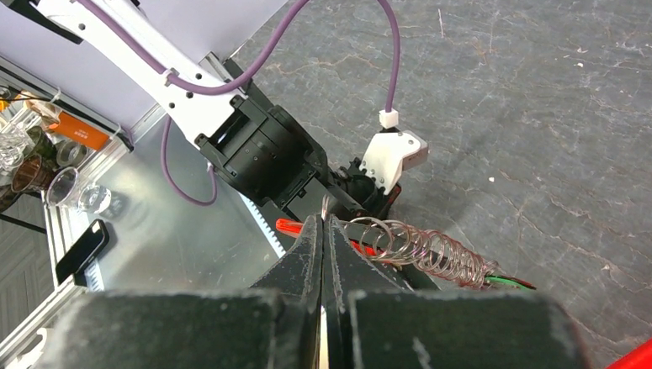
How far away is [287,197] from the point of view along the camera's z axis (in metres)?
0.34

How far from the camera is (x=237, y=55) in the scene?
0.84 m

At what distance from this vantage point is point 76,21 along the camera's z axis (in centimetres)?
29.3

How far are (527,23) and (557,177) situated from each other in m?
0.26

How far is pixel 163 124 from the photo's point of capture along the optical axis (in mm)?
854

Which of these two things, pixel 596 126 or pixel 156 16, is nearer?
pixel 596 126

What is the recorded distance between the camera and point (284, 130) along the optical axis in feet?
1.05

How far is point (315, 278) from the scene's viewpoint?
0.09 m

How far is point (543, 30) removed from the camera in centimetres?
53.5

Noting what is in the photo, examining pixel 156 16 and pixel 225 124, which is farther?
pixel 156 16

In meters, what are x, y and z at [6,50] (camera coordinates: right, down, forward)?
(-0.598, -0.252, 0.673)

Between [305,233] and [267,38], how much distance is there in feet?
2.58

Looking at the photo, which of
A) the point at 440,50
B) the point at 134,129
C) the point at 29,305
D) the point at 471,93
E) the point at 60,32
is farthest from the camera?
the point at 29,305

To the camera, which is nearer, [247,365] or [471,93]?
[247,365]

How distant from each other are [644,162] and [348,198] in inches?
14.25

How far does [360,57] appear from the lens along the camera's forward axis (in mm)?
671

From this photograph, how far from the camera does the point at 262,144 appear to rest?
31.6 cm

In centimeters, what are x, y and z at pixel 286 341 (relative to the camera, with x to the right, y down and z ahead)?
(-0.5, 1.8, 4.2)

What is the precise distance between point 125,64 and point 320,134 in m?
0.37

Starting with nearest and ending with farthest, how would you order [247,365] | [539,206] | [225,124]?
[247,365] → [225,124] → [539,206]

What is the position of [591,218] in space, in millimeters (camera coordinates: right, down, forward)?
(309, 39, 416)

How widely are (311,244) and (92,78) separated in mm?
877

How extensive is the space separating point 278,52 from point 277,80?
0.08 metres
